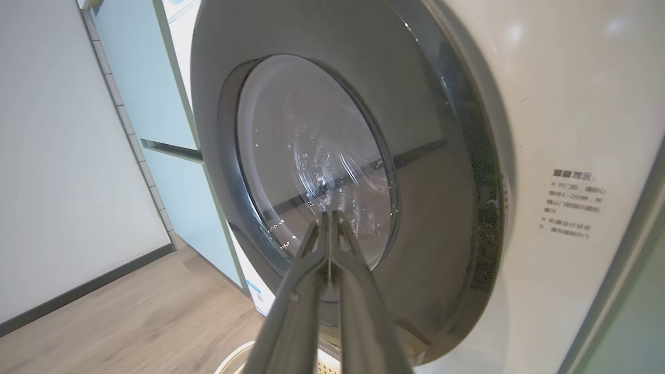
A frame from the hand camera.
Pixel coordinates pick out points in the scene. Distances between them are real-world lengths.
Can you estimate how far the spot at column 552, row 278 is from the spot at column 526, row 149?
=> The distance of the spot at column 526, row 149 from the spot at column 552, row 278 is about 0.096 meters.
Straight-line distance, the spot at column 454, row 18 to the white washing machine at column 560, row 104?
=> The distance separating the spot at column 454, row 18 and the white washing machine at column 560, row 104 is roughly 0.078 meters.
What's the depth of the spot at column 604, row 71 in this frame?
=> The spot at column 604, row 71 lies at roughly 0.119 meters from the camera.
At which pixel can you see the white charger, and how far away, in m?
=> I can't answer that: there isn't a white charger in the photo.
